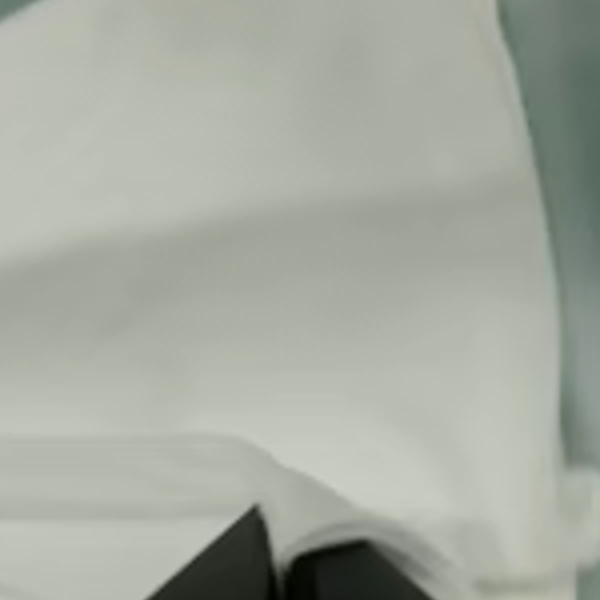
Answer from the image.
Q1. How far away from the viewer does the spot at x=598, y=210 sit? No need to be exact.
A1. Roughly 19 cm.

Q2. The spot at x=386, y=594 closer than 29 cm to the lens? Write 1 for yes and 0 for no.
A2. 1

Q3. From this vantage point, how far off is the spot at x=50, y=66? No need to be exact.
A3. 25 cm or so.

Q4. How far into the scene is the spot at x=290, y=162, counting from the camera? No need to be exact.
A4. That's 22 cm.

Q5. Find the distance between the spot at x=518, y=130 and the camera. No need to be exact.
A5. About 20 cm from the camera.

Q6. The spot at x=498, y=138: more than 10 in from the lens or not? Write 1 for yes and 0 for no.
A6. 0

